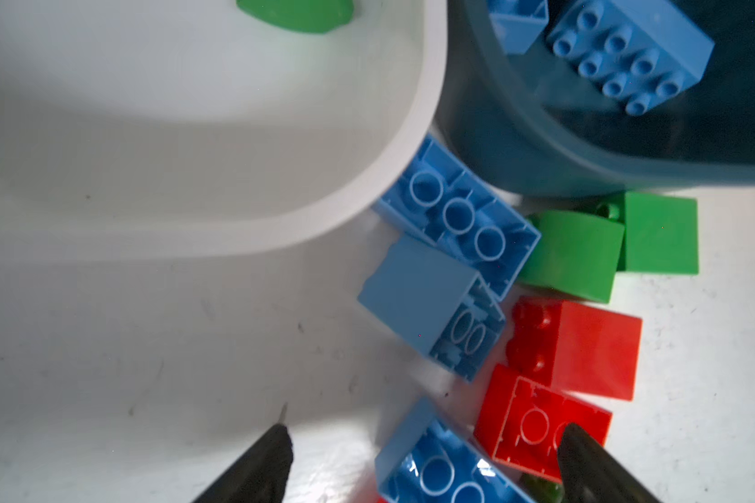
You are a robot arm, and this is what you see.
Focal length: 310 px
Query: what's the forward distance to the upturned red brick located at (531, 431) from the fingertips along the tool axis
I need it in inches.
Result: Around 0.8 in.
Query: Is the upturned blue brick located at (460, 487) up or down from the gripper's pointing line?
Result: Down.
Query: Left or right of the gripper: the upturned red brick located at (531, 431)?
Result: Right.
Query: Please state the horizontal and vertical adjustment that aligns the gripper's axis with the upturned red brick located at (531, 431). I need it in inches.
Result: Right 1.8 in, down 1.0 in.
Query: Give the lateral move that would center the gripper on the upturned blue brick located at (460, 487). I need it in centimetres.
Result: Right 1.5 cm.
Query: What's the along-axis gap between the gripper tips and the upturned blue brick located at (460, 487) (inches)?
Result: Around 0.2 in.
